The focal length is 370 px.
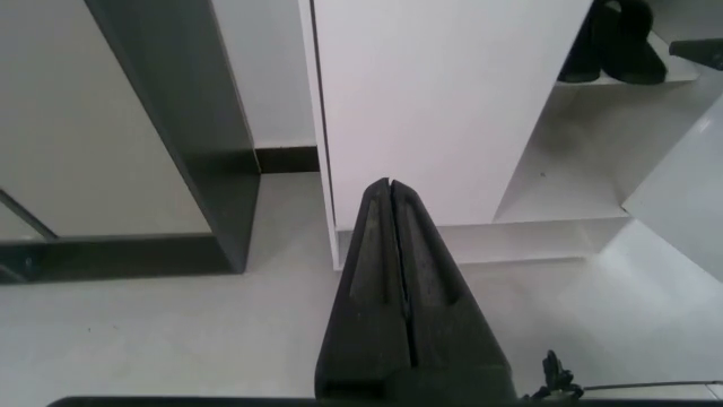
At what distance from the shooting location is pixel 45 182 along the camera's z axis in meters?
0.45

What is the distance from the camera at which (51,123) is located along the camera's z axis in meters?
0.38

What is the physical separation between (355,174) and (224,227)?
0.774 feet

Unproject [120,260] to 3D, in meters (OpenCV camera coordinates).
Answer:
(-0.419, 0.090, 0.642)

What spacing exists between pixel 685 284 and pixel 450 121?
56.8cm

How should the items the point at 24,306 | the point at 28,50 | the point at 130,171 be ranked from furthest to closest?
the point at 24,306 → the point at 130,171 → the point at 28,50

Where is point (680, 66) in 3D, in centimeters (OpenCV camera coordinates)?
(39.5, -17.6, 45.2)

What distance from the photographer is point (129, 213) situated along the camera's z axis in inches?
19.76

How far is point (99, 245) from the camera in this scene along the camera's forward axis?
65.2 cm

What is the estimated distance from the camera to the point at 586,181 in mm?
594

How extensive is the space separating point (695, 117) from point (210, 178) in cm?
62.6

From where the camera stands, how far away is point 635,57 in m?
0.44

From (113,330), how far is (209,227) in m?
0.25

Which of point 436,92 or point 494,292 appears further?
point 494,292

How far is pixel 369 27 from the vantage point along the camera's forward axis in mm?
319

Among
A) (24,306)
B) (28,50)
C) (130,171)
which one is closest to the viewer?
(28,50)

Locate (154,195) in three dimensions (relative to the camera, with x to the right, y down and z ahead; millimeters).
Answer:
(-266, -18, 476)

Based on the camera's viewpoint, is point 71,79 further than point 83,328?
No

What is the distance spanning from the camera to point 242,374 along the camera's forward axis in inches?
21.49

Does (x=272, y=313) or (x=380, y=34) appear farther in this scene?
(x=272, y=313)

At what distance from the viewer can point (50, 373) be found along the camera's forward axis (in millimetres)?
551

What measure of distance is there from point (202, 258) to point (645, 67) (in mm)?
694

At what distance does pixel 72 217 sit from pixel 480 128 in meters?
0.55
